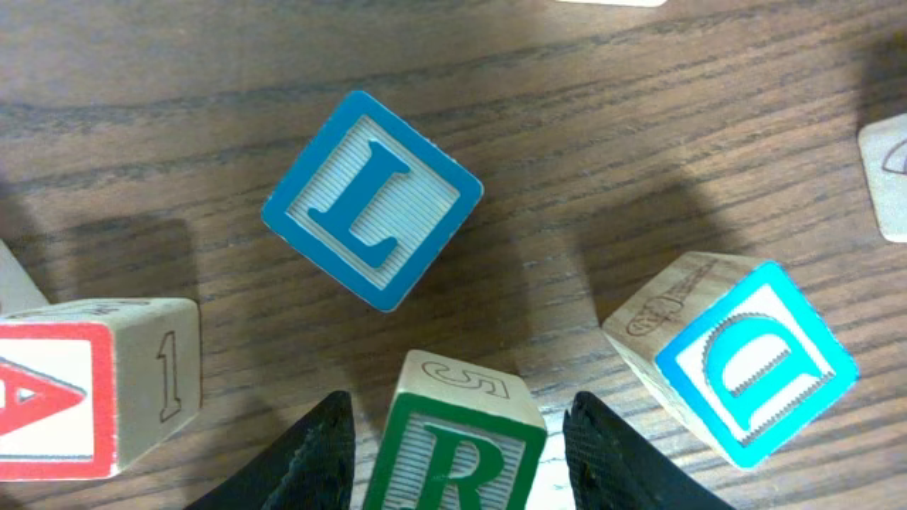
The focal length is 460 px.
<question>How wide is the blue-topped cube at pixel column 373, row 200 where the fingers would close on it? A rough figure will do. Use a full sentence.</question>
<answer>The physical width of the blue-topped cube at pixel column 373, row 200 comes out to 3cm.</answer>
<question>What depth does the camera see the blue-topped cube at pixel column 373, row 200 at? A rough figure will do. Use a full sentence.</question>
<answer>The depth of the blue-topped cube at pixel column 373, row 200 is 8cm.</answer>
